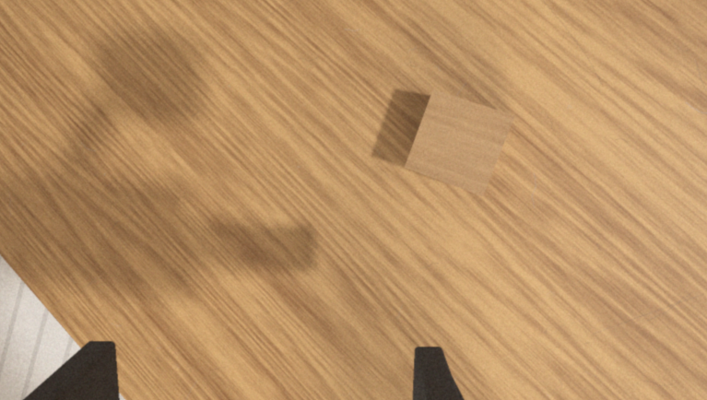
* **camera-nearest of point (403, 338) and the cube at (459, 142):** The cube at (459, 142).
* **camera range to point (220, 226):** 24.4 cm.
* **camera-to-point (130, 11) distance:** 24.6 cm.
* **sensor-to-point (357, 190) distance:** 22.2 cm.
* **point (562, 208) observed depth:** 19.9 cm.
